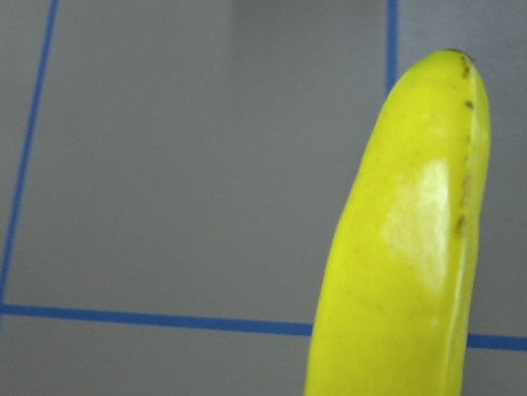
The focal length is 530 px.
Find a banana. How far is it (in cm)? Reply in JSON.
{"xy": [390, 329], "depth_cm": 12.8}
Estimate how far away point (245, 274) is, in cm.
47.4
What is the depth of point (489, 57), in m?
0.45
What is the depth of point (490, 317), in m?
0.40
